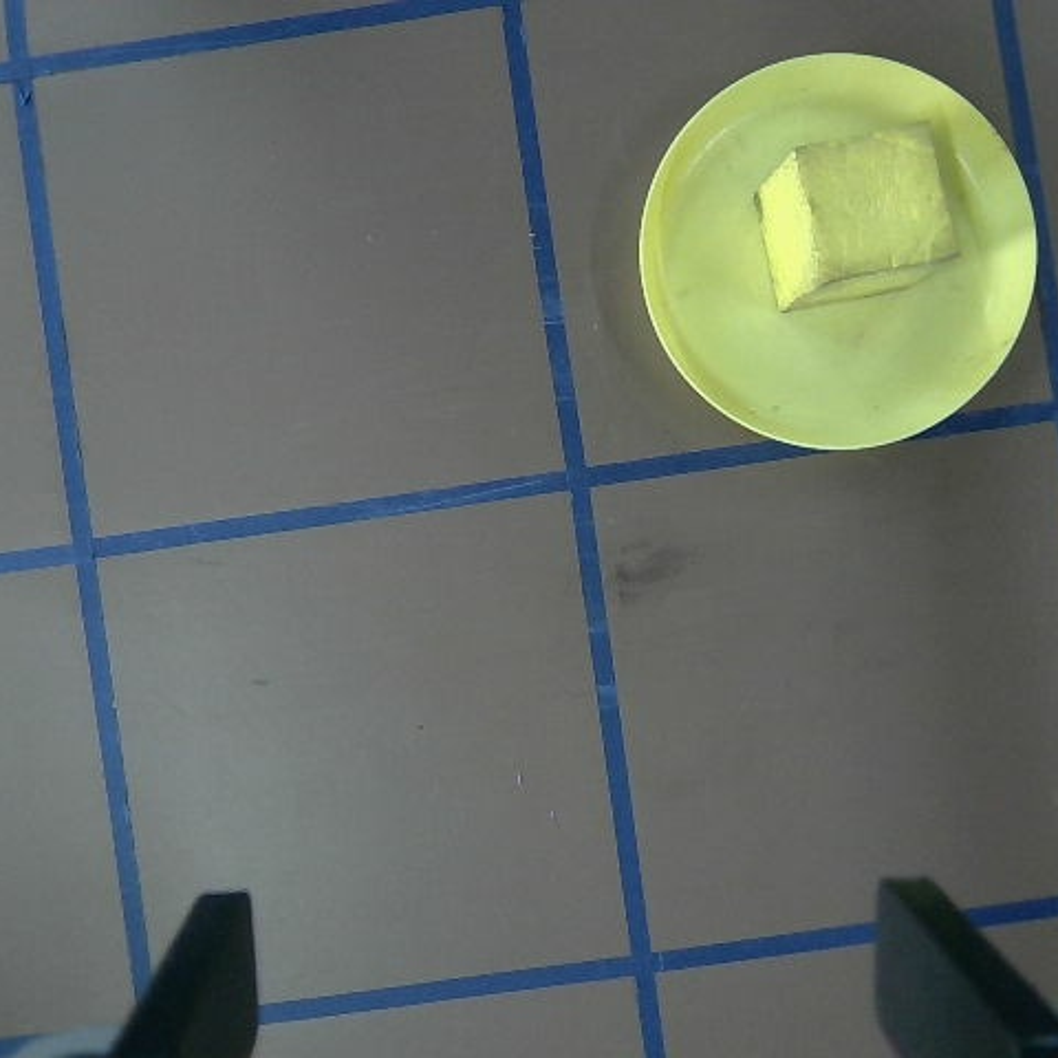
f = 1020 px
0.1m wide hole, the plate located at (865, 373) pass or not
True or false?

False.

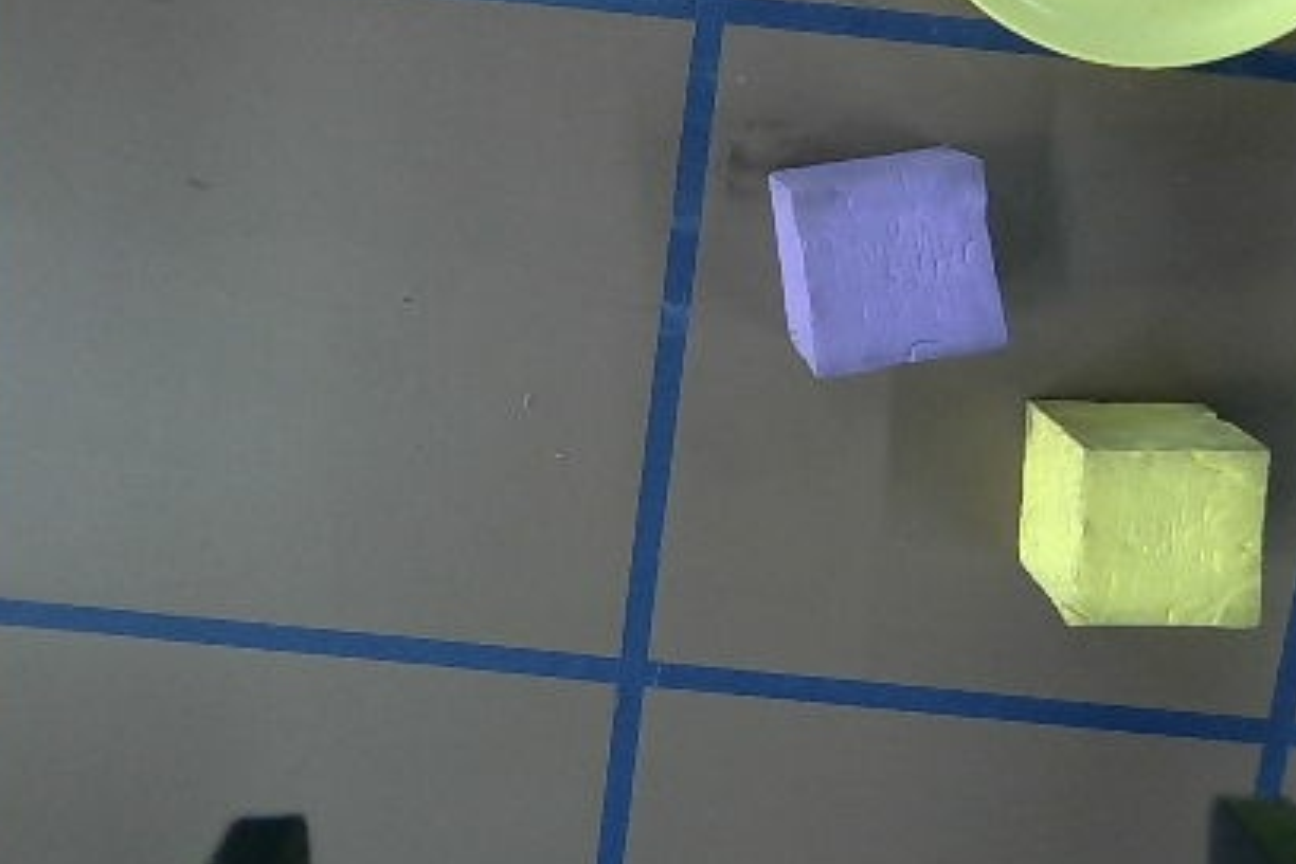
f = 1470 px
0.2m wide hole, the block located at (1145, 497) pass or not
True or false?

True.

